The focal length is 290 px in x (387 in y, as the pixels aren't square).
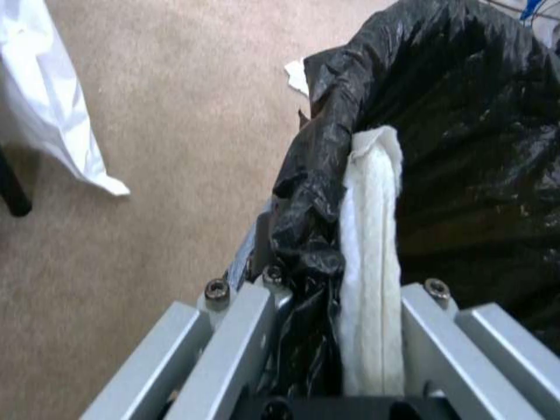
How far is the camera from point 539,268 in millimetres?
174

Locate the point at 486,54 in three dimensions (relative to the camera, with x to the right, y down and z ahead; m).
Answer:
(0.112, -0.063, 0.150)

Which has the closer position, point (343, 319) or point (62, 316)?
point (343, 319)

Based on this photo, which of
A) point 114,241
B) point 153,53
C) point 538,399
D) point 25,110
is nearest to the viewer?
point 538,399

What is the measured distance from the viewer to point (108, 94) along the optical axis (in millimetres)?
589

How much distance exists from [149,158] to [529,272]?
55.6 centimetres

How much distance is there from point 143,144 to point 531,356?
23.50 inches

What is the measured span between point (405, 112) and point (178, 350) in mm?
155

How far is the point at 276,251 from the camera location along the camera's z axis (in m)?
0.100

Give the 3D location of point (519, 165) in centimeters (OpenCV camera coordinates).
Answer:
(14.8, -2.1, 17.1)

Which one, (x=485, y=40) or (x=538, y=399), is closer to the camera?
(x=538, y=399)

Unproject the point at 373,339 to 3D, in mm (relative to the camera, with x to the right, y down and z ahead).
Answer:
(30, 31, 89)

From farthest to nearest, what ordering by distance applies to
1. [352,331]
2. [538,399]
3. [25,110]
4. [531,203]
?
[25,110] > [531,203] > [352,331] > [538,399]

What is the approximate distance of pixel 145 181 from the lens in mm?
517

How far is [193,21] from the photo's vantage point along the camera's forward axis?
2.628ft

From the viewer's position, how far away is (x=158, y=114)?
59.9 centimetres

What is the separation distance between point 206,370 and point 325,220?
55 millimetres

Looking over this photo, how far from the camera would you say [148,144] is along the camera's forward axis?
1.827 ft

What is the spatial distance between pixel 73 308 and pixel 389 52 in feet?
1.488

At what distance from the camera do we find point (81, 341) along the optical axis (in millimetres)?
376

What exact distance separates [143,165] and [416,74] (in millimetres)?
500

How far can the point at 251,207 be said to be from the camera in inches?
21.79

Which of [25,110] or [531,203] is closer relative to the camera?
[531,203]
